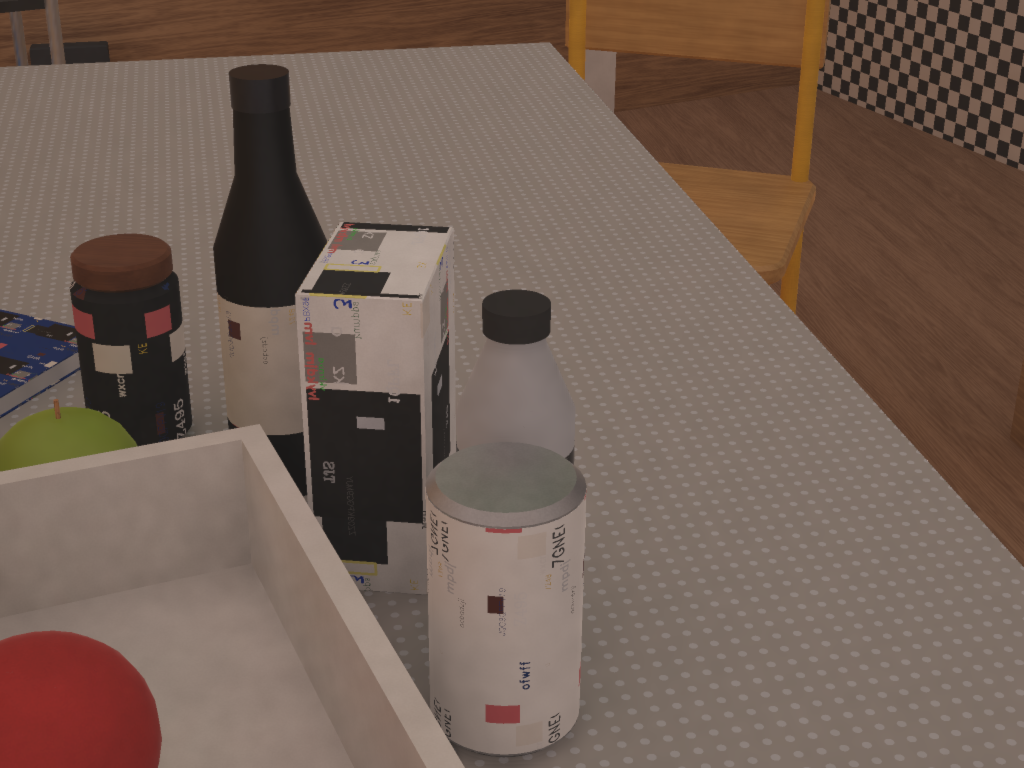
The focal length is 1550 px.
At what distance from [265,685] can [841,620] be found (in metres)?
0.278

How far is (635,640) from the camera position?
0.738 metres

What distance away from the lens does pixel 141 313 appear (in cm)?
85.5

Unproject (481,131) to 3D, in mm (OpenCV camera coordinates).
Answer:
(-29, -238, 1458)

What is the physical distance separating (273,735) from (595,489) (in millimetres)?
263

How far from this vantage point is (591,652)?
72.9cm

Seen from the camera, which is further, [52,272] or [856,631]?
[52,272]

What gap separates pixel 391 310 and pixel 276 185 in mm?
127

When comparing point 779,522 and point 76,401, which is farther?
point 76,401

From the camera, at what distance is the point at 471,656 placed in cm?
63.7

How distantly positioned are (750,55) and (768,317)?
1.473m

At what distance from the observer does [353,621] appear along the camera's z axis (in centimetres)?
62.2

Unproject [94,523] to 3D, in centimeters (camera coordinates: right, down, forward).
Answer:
(-20.1, 6.7, 74.5)

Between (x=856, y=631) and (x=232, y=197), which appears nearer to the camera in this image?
(x=856, y=631)

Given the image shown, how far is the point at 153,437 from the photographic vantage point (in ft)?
2.919

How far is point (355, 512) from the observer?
2.472 ft

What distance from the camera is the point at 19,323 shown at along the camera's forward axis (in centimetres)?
102.8

